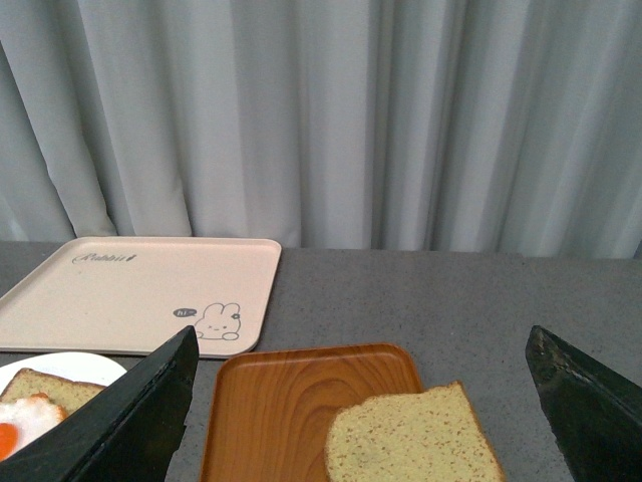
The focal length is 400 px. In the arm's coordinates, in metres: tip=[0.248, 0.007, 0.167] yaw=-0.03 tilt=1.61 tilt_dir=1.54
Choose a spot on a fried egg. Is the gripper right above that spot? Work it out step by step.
Fried egg: pixel (30, 417)
Spot straight below the gripper: below the image
Offset right in the image ~ -0.281 m
Offset up in the image ~ 0.168 m
Image right, in the arm's axes = (cos(yaw), sin(yaw)) = (cos(-0.03), sin(-0.03)) = (1.000, -0.030)
Image up, in the arm's axes = (-sin(yaw), cos(yaw)) = (0.030, 1.000)
Move = offset right * image right + offset up * image up = -0.281 * (1.000, -0.030) + 0.168 * (0.030, 1.000) = (-0.276, 0.176) m
Goal = tip + move = (0.248, 0.007) + (-0.276, 0.176) = (-0.028, 0.183) m
Distance to move = sqrt((-0.276)**2 + 0.176**2) = 0.327 m
Lined up (within 0.02 m)? 0.327 >= 0.02, so no
